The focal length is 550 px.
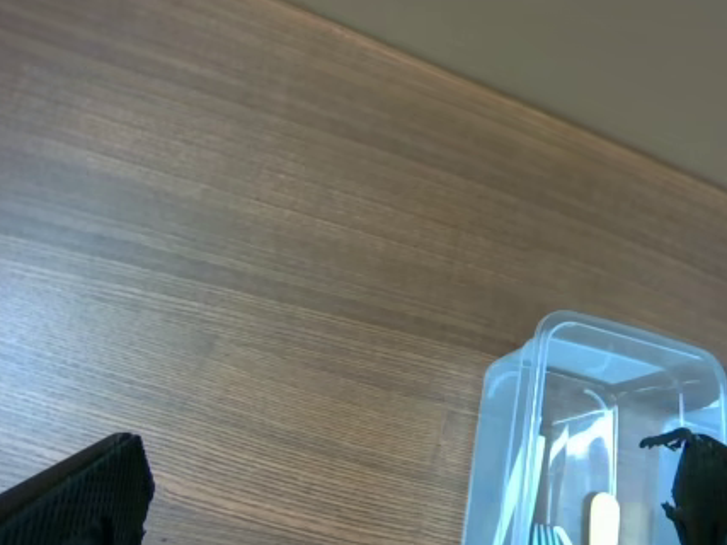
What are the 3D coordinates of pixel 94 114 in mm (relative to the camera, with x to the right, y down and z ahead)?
(-186, -110, 400)

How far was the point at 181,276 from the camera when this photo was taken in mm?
376

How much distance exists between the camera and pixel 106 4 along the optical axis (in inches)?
16.92

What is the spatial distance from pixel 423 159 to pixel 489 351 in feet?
0.53

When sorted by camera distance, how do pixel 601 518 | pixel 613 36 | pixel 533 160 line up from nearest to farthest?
1. pixel 601 518
2. pixel 613 36
3. pixel 533 160

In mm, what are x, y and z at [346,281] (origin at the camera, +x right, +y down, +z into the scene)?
(-11, 7, 397)

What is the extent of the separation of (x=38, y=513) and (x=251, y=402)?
0.29 m

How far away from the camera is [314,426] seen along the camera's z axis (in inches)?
14.26

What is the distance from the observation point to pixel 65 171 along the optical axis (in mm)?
383

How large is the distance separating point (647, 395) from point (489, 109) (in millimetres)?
271

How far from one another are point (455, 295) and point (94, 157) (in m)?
0.27

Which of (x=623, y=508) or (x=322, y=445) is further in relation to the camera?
(x=623, y=508)

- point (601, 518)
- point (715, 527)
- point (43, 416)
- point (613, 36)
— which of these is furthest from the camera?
point (613, 36)

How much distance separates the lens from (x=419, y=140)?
1.471ft

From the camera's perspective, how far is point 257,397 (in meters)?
0.36

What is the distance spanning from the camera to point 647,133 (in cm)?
47.6

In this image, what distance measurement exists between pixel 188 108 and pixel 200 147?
33 mm

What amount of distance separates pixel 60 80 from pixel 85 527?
1.315 feet

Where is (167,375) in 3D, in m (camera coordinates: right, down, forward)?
(-0.120, 0.064, 0.355)

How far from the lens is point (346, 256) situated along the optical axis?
1.324 ft

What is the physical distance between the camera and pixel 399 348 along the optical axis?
0.39 meters

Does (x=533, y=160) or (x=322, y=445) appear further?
(x=533, y=160)
